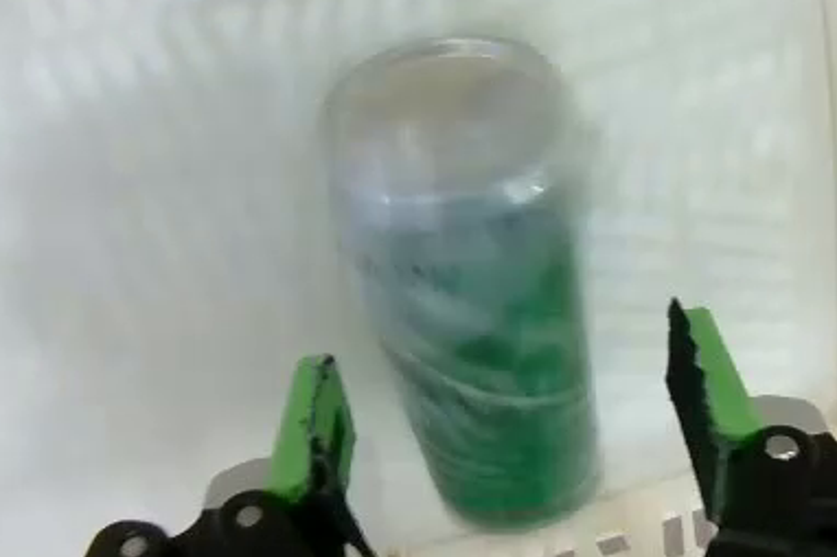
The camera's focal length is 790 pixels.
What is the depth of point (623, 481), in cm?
26.4
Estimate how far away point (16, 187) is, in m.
0.209
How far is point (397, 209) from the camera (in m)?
0.198
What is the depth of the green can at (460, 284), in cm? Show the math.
Real size ≈ 5.8 cm
Edges: (363, 293), (577, 275)
Size in the image = √((577 - 363)² + (293 - 275)²) = 215 px
Depth = focal length × real size / size in the image = 790 × 5.8 / 215 = 21.3 cm
